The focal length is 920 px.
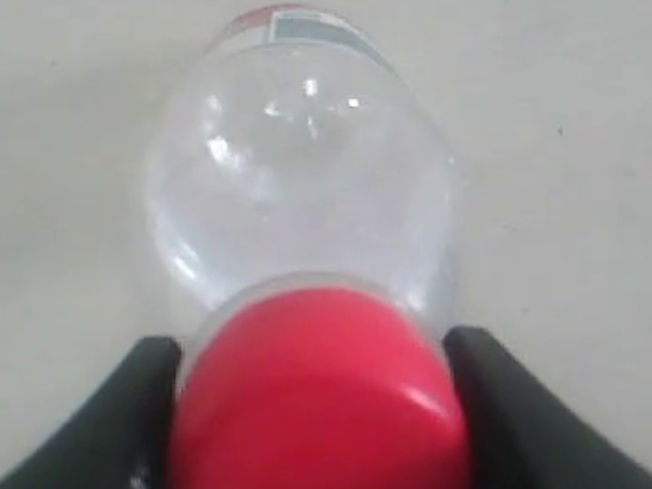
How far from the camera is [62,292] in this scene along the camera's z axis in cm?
34.0

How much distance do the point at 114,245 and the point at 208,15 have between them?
0.091 metres

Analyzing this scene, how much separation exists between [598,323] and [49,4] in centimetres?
22.9

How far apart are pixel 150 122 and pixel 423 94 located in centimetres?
10.0

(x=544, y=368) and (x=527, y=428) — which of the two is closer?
(x=527, y=428)

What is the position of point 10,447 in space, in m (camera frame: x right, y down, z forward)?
(-0.117, 0.075, 0.341)

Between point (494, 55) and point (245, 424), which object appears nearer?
point (245, 424)

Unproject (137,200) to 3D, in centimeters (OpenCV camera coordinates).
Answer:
(-7.0, -1.6, 33.7)

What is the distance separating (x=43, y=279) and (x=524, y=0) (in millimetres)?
200

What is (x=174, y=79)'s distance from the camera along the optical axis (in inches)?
13.21

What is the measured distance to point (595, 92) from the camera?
312mm

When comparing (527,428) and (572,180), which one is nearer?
(527,428)

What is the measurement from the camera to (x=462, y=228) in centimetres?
31.8

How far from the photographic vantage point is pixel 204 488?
85 mm

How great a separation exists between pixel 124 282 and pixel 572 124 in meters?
0.168

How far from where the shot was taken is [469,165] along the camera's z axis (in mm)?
318

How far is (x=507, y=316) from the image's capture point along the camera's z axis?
31.4cm

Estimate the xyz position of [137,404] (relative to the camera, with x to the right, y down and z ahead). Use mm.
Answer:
(-22, 19, 107)

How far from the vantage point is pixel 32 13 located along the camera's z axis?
34.4 centimetres

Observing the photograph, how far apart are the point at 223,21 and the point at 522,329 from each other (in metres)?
0.153

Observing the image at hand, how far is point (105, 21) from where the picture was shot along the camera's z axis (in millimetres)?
340
